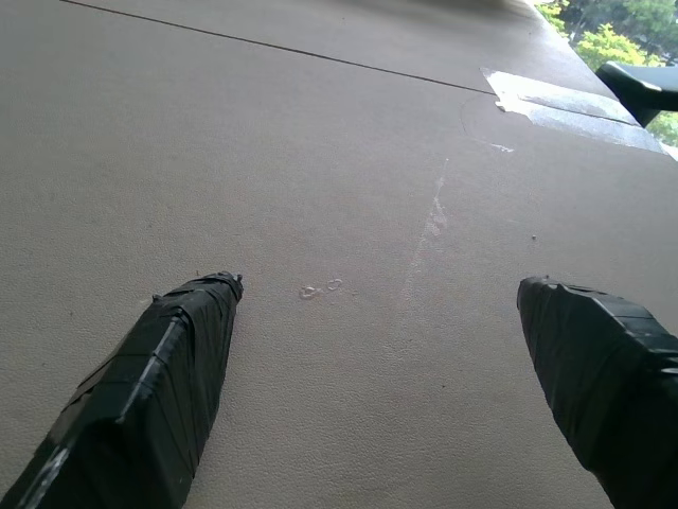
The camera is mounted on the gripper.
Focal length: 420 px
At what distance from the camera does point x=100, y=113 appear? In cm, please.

17.2 cm

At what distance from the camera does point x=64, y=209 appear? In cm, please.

13.2 cm

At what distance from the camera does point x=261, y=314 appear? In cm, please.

12.1 cm

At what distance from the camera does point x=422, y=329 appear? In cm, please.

13.2 cm

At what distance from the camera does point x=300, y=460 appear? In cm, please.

9.6 cm

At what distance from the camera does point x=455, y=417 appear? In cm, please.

11.2 cm

